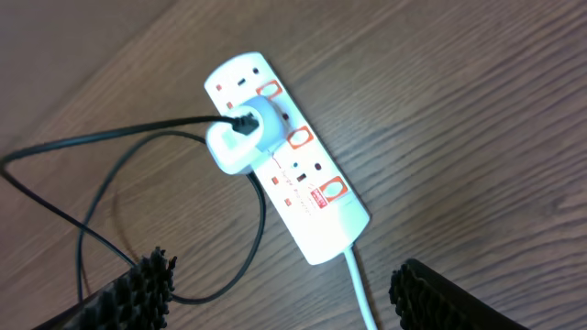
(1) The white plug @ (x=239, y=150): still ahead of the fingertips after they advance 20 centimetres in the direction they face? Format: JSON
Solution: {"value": false}
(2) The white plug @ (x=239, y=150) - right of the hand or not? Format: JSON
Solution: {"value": false}
